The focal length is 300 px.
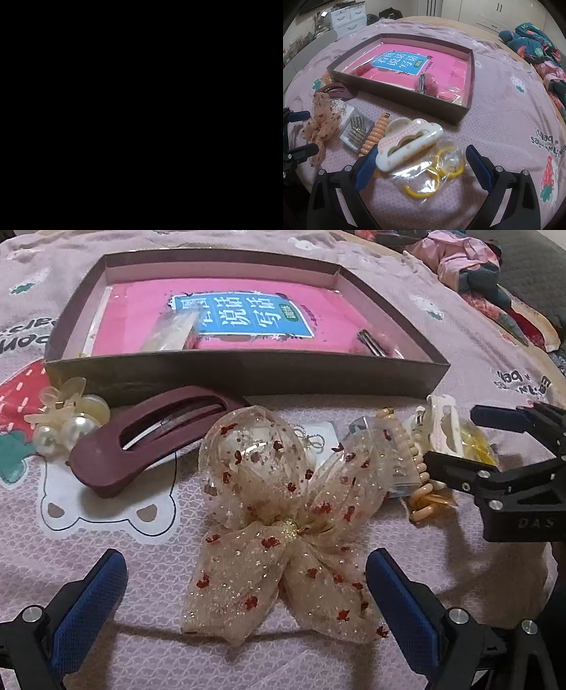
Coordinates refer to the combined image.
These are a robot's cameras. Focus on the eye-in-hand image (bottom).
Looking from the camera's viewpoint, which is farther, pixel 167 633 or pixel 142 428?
pixel 142 428

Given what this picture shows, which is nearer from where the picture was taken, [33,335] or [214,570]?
[214,570]

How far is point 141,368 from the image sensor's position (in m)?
0.139

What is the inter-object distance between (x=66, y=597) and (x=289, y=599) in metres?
0.081

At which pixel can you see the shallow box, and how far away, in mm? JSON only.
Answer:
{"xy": [244, 377], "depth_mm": 170}

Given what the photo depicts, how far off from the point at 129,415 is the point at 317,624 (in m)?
0.125

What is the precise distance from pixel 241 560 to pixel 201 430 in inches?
2.73

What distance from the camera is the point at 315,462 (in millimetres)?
149

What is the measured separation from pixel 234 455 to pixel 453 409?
175 millimetres

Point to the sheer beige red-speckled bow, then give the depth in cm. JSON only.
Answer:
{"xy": [283, 521], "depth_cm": 11.4}

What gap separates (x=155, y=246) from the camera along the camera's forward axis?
322mm

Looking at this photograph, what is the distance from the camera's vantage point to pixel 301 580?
0.344 ft

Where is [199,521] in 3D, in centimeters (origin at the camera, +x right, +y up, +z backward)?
(-3.7, -2.8, -12.7)

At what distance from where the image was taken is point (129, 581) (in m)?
0.102

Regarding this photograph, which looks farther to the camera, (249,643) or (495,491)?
(495,491)

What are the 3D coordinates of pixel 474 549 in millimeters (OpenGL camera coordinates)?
(125, -54, -155)

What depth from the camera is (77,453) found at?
108mm

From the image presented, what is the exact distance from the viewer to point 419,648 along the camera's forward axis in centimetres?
6.5

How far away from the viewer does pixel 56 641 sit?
0.047 meters
